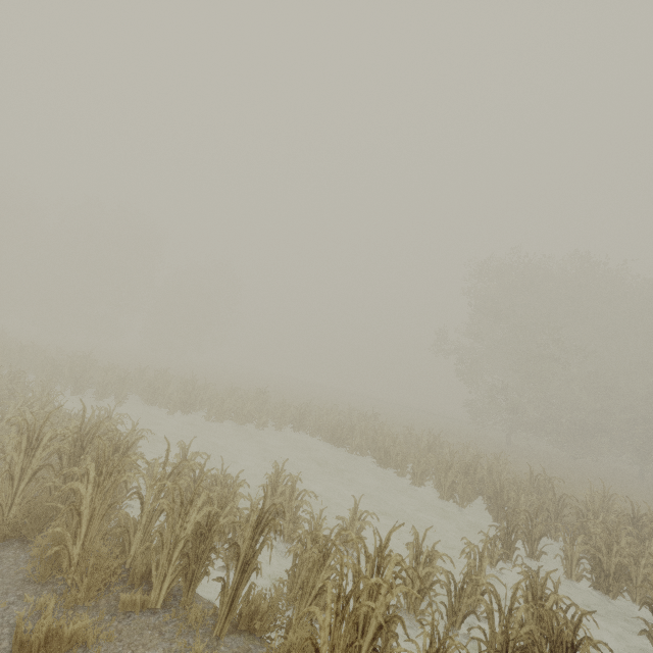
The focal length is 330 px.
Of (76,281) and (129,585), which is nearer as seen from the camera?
(129,585)

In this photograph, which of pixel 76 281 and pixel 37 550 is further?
pixel 76 281

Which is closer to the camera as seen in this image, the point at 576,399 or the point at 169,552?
the point at 169,552

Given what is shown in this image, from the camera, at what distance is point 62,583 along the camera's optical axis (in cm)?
459

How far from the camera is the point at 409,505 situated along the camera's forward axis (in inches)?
488

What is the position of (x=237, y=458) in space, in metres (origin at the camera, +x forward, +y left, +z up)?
(13.88, 3.80, -5.62)

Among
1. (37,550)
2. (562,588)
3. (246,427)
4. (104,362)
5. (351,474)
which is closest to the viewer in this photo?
(37,550)

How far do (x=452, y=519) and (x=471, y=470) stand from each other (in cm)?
228

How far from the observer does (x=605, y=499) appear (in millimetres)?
12133

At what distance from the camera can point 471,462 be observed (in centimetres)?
1338

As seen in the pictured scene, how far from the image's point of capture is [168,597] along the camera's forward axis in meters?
4.76

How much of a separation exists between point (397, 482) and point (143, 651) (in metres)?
12.6

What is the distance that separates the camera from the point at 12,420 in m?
8.32

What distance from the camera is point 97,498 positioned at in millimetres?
4832

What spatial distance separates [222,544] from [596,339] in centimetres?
3337

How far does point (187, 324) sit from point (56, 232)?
18468mm

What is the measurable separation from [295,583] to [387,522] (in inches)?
241

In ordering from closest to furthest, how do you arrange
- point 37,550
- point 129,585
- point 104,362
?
point 37,550, point 129,585, point 104,362
